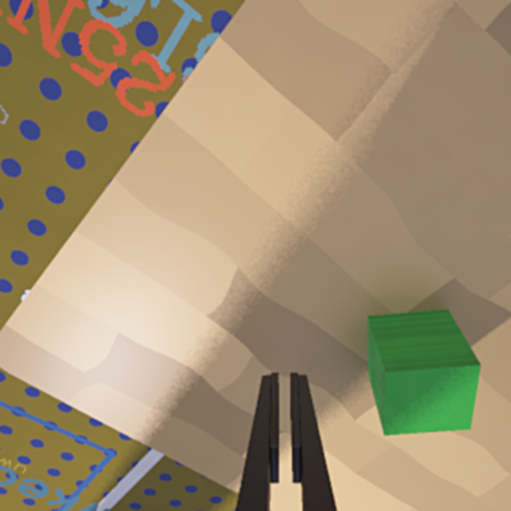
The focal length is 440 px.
Query: Please estimate the fingertips' distance from the cube at x=421, y=373. Give it in cm.
Result: 5.1 centimetres
Query: For the TCP to reach the surface at x=407, y=25, what translation is needed in the TCP frame? Give it in cm.
Result: Right: 3.4 centimetres, up: 8.9 centimetres and forward: 5.2 centimetres
Query: What side-to-side motion aligns the claw with the surface at x=474, y=128? Give it in cm.
Result: Right: 5.9 centimetres
Query: What's the left-right separation from the fingertips to the surface at x=495, y=140? Give it in cm.
Result: Right: 6.7 centimetres
Query: The surface at x=474, y=128 relative to the end effector axis, up/down, as seen from the wrist camera? Give it in cm.
Result: Up: 6.0 centimetres
Query: Question for the scene: gripper goes 2 centimetres ahead in its facing direction — is the surface at x=495, y=140 still beyond it? Return a boolean.
Result: True
